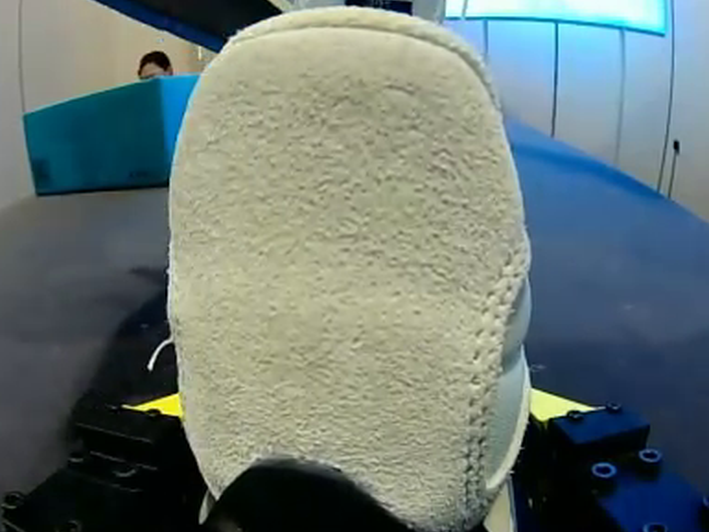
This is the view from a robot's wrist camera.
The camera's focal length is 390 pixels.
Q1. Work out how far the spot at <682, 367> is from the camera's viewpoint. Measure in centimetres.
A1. 13.7 centimetres.

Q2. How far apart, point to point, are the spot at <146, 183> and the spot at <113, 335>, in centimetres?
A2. 34.5 centimetres.

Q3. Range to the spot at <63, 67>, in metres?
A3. 1.548 metres.

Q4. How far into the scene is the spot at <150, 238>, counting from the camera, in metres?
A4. 0.302 metres.

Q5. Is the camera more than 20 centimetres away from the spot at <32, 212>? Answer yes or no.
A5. Yes.

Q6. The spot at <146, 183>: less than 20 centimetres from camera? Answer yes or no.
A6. No.

